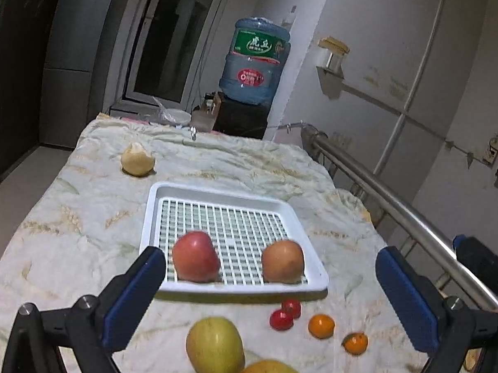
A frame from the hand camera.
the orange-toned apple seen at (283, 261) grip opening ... 2.6 in
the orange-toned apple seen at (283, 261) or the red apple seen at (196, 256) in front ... The red apple
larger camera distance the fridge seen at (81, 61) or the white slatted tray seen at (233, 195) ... The fridge
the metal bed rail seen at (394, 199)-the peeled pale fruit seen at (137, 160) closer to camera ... The peeled pale fruit
